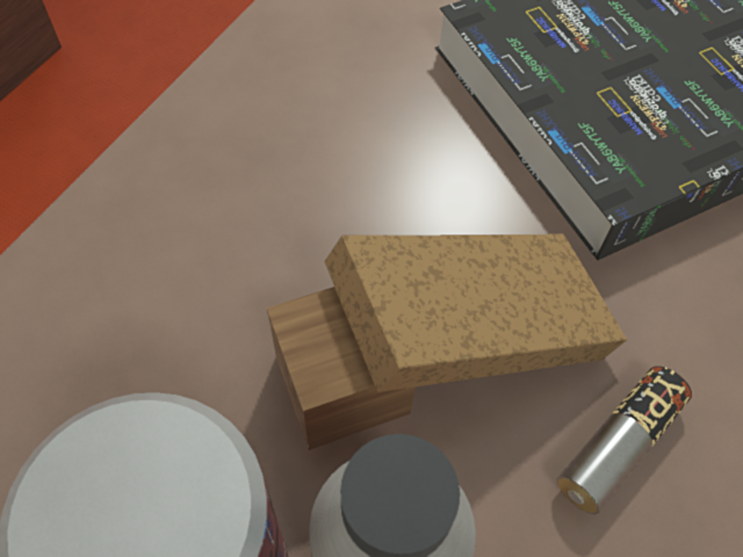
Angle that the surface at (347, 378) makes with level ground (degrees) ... 0
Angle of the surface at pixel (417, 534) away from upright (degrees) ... 90
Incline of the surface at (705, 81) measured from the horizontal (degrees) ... 0
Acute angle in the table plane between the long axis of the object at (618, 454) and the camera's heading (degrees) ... 42
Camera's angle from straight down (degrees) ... 31
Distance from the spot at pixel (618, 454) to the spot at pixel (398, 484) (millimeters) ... 157
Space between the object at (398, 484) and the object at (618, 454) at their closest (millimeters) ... 59
